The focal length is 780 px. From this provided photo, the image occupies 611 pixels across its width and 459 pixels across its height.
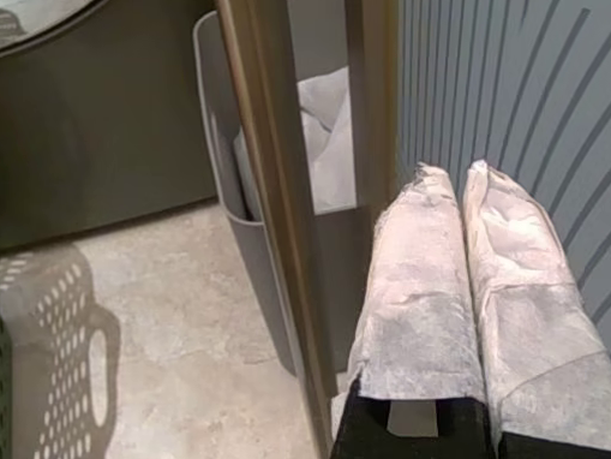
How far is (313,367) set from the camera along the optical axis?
1.564 ft

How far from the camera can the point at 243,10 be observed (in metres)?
0.264

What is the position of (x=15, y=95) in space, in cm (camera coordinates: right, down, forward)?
(-27.1, -12.7, 76.6)

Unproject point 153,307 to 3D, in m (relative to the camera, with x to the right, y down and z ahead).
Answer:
(-0.167, 0.086, 0.891)

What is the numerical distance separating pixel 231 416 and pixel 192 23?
39.1cm

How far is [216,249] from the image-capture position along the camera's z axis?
0.929m

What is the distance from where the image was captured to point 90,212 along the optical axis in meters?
0.907

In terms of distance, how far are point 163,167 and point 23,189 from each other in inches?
5.72

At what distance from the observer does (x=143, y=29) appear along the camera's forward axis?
0.741 metres

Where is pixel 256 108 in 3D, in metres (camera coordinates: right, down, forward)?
(-0.018, -0.046, 0.302)

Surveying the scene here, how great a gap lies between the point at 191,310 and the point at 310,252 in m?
0.529

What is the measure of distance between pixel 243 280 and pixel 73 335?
0.190 metres

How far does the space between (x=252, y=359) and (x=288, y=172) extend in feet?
1.773

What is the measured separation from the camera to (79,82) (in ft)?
2.534

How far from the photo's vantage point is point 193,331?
87.1cm

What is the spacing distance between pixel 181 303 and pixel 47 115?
0.806ft

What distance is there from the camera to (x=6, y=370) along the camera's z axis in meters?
0.830

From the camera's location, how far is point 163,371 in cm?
84.6
